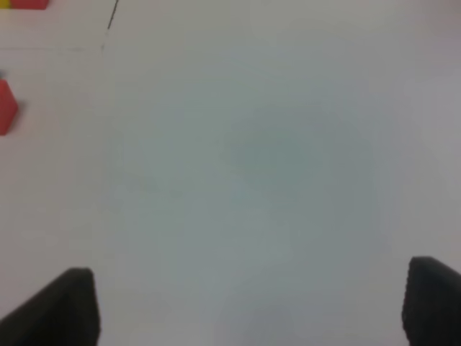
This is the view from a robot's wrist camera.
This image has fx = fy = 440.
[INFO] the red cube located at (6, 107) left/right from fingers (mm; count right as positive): -215
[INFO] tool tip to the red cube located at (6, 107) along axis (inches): 13.2
